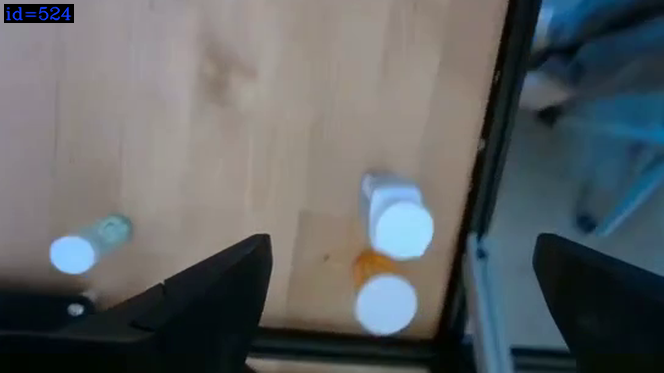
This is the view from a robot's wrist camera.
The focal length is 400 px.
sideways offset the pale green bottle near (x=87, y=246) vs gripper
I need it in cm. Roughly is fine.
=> 19 cm to the left, roughly.
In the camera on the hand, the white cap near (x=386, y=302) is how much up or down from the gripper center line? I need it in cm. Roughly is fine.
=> 12 cm down in the wrist view.
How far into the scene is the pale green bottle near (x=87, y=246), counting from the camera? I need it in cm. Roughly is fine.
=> Approximately 25 cm.
